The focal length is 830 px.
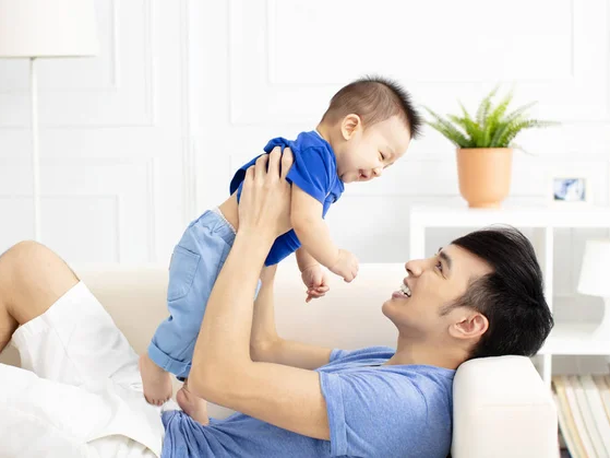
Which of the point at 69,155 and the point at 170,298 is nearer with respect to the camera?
the point at 170,298

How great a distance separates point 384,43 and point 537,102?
66cm

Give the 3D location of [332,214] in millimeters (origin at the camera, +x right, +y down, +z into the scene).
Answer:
(113, -59, 3420)

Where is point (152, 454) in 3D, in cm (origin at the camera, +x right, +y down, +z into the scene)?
(-29, 43, 157)

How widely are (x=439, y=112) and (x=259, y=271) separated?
2.01m

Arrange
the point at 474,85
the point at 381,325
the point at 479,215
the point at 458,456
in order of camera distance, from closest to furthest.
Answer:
the point at 458,456 → the point at 381,325 → the point at 479,215 → the point at 474,85

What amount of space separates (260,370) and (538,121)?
198 cm

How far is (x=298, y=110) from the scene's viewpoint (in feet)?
11.2

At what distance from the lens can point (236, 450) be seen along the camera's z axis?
1.59 metres

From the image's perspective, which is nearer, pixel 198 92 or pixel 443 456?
pixel 443 456

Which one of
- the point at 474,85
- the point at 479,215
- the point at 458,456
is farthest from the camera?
the point at 474,85

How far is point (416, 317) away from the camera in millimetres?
1613

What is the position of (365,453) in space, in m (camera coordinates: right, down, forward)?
(0.10, 0.39, 1.44)

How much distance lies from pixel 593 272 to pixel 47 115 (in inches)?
89.6

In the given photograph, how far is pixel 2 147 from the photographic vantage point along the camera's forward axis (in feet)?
11.6

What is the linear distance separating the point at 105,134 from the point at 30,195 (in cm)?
43

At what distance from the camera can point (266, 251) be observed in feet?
5.05

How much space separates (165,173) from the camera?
3473 millimetres

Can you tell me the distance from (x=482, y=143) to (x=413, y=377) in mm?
1636

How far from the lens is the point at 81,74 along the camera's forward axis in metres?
3.48

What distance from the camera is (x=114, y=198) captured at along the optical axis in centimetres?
351

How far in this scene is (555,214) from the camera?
2821mm

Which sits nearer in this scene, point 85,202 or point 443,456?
point 443,456
